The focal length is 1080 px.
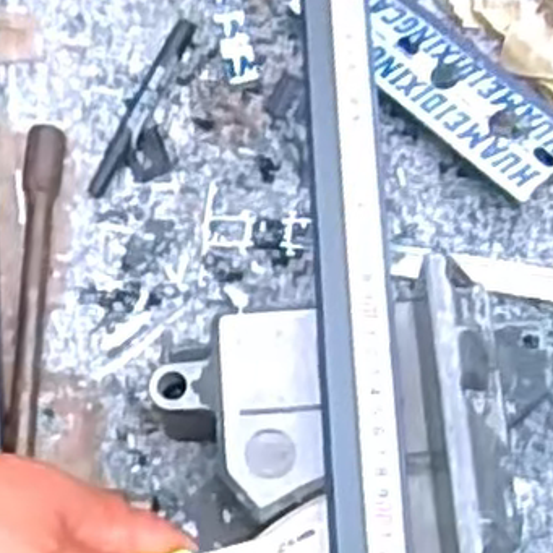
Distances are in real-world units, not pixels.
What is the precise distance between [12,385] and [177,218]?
0.145m

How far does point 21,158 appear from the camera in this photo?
69.9 cm

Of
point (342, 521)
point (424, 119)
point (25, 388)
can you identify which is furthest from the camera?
point (424, 119)

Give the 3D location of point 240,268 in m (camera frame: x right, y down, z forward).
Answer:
(-0.022, -0.005, 0.663)

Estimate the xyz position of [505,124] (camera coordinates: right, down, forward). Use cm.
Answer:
(14.0, -9.3, 66.9)

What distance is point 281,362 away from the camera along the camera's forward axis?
55.8 centimetres

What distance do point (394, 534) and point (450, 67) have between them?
32.6cm

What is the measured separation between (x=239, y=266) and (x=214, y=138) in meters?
0.094

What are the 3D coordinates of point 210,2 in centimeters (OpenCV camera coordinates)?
(-4.4, -18.2, 74.2)

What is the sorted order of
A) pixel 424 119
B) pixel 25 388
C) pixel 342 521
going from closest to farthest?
1. pixel 342 521
2. pixel 25 388
3. pixel 424 119

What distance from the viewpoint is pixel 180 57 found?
71.2 centimetres

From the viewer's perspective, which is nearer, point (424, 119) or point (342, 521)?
point (342, 521)

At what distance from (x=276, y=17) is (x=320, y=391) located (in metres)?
0.298

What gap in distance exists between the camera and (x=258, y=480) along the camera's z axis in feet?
1.759

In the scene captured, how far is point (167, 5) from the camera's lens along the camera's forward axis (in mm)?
746

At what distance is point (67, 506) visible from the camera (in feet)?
1.326

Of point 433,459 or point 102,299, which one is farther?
point 102,299

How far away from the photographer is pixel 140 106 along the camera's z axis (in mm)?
704

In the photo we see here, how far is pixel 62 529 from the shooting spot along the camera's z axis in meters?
0.394

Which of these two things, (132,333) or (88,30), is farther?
(88,30)

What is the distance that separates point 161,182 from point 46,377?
0.144m

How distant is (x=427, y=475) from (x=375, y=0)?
1.108 ft

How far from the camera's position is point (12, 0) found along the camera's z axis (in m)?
0.739
